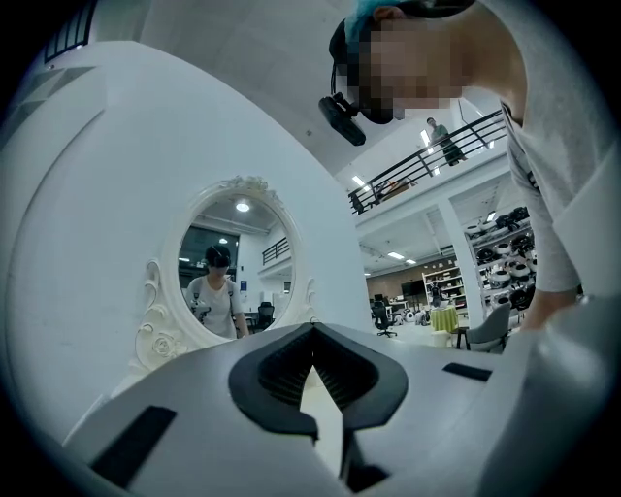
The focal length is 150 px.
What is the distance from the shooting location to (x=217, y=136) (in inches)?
21.28

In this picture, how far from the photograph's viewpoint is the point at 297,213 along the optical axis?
0.74 m

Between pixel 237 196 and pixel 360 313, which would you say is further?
pixel 360 313

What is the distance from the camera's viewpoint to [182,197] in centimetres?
38.8

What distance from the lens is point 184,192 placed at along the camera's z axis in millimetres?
396

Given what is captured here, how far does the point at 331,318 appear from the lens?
2.210 ft

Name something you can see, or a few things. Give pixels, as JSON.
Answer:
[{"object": "oval mirror", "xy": [234, 263]}]

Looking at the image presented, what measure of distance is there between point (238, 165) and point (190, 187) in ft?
0.84

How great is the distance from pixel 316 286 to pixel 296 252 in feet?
0.61

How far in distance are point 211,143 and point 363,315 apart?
4.174ft

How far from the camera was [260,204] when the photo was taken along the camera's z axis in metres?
0.62

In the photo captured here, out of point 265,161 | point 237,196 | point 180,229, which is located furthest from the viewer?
point 265,161

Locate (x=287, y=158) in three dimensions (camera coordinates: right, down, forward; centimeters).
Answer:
(-15.2, -60.0, 85.9)

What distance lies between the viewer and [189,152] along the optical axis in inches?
16.99

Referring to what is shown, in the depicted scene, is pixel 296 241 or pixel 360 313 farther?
pixel 360 313

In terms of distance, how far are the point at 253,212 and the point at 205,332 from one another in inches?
19.03

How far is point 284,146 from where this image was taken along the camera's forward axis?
0.89 metres

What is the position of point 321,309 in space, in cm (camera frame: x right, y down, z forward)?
(4.9, 27.2, 64.8)
